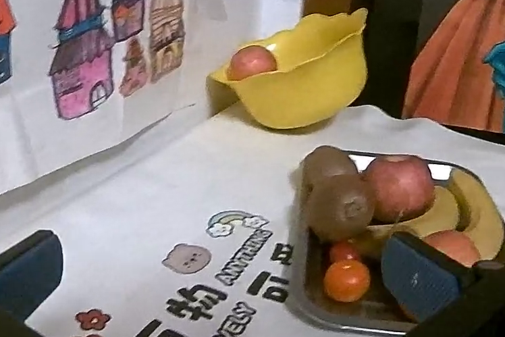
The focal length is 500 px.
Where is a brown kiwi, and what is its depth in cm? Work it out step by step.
Pixel: (339, 204)
Endpoints: (306, 215), (373, 200)
Apparent size = √((373 − 306)² + (215 − 200)²) = 69 px
Actual size ≈ 5.5 cm
Distance from the camera = focal length × actual size / apparent size = 500 × 5.5 / 69 = 39.9 cm
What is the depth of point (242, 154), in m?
0.58
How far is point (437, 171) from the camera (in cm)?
55.0
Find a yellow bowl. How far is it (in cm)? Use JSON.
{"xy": [321, 73], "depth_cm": 58.4}
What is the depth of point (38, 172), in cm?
38.9
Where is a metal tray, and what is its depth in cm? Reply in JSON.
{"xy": [377, 314], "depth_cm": 32.3}
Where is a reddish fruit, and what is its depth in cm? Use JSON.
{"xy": [347, 281], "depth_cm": 33.1}
